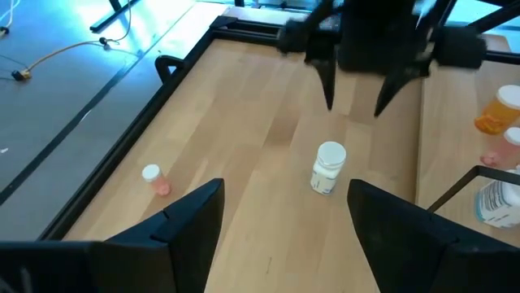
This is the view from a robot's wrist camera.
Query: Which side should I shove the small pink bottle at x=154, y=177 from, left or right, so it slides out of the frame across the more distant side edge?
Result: left
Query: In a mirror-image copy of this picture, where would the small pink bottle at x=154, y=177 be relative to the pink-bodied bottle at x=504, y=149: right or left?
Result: right
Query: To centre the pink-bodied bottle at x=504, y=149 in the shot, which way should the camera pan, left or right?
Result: right
